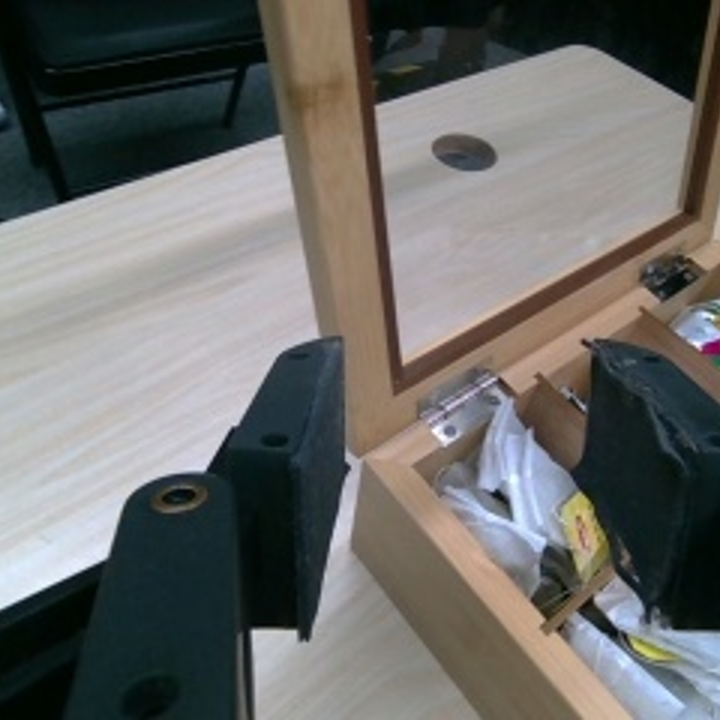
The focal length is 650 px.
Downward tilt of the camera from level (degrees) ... 51 deg
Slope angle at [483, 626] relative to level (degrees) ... 89 deg
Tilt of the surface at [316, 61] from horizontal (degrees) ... 72 deg
